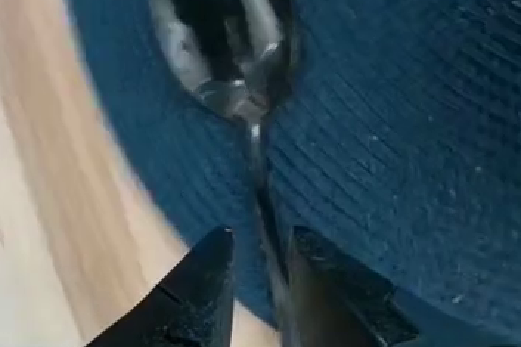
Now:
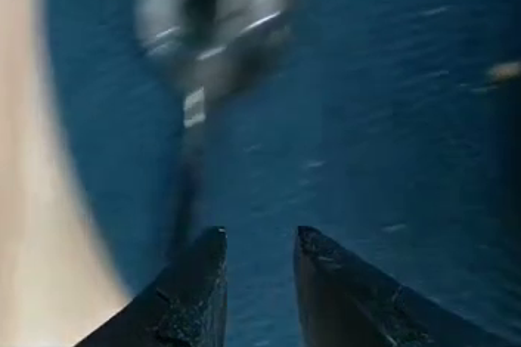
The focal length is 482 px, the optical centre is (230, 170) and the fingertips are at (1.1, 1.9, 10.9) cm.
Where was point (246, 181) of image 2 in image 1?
[316, 176]
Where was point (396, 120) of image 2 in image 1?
[435, 68]
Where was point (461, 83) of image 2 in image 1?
[487, 9]
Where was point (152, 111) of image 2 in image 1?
[217, 142]
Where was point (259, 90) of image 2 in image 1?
[295, 95]
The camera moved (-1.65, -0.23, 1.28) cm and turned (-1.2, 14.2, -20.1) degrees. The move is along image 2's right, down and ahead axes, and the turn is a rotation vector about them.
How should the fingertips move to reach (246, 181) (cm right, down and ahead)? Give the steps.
Match in image 1: (316, 176)
Lens distortion: small
Corrected for the turn = (316, 176) rotated by (1.2, -14.2, 20.1) degrees = (193, 174)
Disparity in x = 193 - 246 = -53 px
Pixels from centre = 193 - 230 = -37 px
Depth = (focal length * move right - pixels from centre * move ahead) / disparity = (482 * (-1.65) - (-37) * 1.28) / (-53) = (-795.3 - (-47.36)) / (-53) = -747.94 / (-53) = 14.1 cm
Right of the camera = (x - centre x) * depth / focal length = (246 - 230) * 14.1 / 482 = 0.5 cm
Down from the camera = (y - centre y) * depth / focal length = (181 - 170) * 14.1 / 482 = 0.3 cm
From the fingertips = (right, down, depth) - fingertips = (0.5, 0.3, 14.1) - (1.1, 1.9, 10.9) = (-0.6, -1.6, 3.2) cm
Between the fingers? no
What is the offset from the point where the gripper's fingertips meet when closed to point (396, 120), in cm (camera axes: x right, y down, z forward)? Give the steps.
Match in image 1: (435, 68)
Lens distortion: small
Corrected for the turn = (435, 68) rotated by (1.2, -14.2, 20.1) degrees = (330, 117)
Disparity in x = 330 - 396 = -66 px
Pixels from centre = 330 - 230 = 100 px
Depth = (focal length * move right - pixels from centre * move ahead) / disparity = (482 * (-1.65) - 100 * 1.28) / (-66) = (-795.3 - 128) / (-66) = -923.3 / (-66) = 14.0 cm
Right of the camera = (x - centre x) * depth / focal length = (396 - 230) * 14.0 / 482 = 4.8 cm
Down from the camera = (y - centre y) * depth / focal length = (120 - 170) * 14.0 / 482 = -1.5 cm
From the fingertips = (right, down, depth) - fingertips = (4.8, -1.5, 14.0) - (1.1, 1.9, 10.9) = (3.7, -3.4, 3.1) cm
Between the fingers? no
